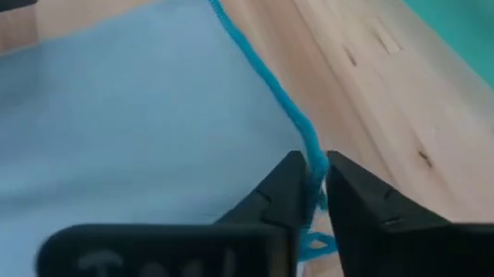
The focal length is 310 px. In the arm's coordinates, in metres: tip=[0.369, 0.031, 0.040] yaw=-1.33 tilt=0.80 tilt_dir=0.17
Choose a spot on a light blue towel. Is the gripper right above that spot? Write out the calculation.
Light blue towel: at (139, 130)
Going straight down, the gripper lands at: (296, 190)
Gap right in the image ≈ -0.086 m
Gap up in the image ≈ 0.030 m
Image right, in the arm's axes = (cos(yaw), sin(yaw)) = (cos(-1.33), sin(-1.33)) = (0.238, -0.971)
Image up, in the arm's axes = (-sin(yaw), cos(yaw)) = (0.971, 0.238)
Move = gap right × image right + gap up × image up = -0.086 × (0.238, -0.971) + 0.030 × (0.971, 0.238) = (0.009, 0.091) m
New position = tip + move = (0.369, 0.031) + (0.009, 0.091) = (0.378, 0.122) m
Length of the move = √(0.009² + 0.091²) = 0.091 m
Lined up (within 0.02 m)? 0.091 ≥ 0.02, so no
